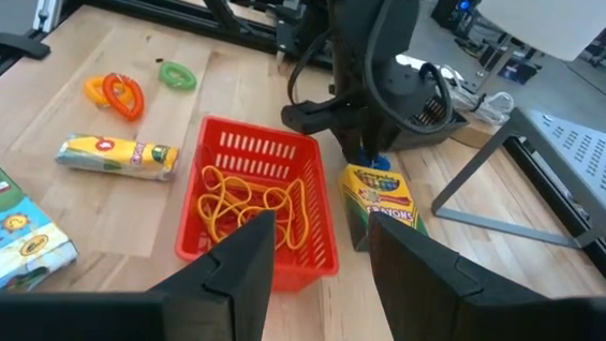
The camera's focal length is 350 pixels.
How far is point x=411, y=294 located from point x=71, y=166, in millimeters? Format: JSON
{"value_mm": 323}

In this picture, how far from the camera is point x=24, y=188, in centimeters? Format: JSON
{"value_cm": 27.6}

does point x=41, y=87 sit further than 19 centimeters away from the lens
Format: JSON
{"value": true}

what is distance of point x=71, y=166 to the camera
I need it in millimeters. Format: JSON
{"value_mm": 303}

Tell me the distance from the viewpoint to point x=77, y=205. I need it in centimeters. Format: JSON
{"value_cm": 28.1}

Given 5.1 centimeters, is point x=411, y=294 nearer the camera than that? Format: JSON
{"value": false}

